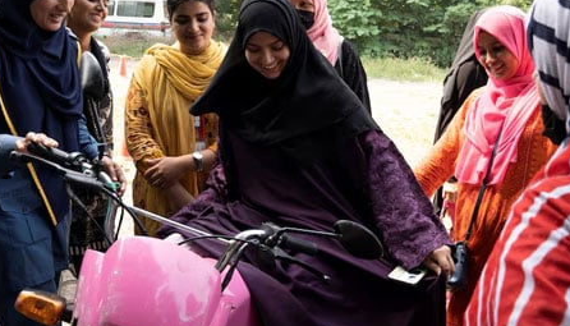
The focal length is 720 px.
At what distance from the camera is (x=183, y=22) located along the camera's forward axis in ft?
11.6

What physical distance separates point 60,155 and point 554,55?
1.41m

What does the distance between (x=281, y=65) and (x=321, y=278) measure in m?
0.97

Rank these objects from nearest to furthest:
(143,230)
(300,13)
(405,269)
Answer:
(143,230)
(405,269)
(300,13)

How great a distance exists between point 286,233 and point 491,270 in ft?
2.91

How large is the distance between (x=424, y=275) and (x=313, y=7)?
2099 millimetres

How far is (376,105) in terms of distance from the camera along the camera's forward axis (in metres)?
13.0

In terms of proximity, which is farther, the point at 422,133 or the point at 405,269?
the point at 422,133

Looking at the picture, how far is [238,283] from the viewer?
208cm

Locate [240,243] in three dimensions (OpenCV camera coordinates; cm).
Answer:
(-12, 22, 201)

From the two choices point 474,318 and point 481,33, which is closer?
point 474,318

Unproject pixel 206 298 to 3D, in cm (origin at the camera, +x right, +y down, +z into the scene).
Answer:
(-19, 33, 175)

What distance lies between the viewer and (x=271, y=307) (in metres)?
2.12

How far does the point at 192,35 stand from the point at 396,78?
43.2 feet

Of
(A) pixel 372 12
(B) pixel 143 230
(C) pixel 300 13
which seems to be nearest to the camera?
(B) pixel 143 230

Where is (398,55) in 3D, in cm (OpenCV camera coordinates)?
(299, -284, 1915)

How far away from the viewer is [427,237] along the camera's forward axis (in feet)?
8.25

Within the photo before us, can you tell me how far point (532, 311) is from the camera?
3.78 feet

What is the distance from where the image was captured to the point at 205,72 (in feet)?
11.7

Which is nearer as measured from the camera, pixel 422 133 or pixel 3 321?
pixel 3 321

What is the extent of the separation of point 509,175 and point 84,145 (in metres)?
1.77

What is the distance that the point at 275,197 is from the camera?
8.74ft

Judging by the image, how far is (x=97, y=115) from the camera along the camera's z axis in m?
3.48
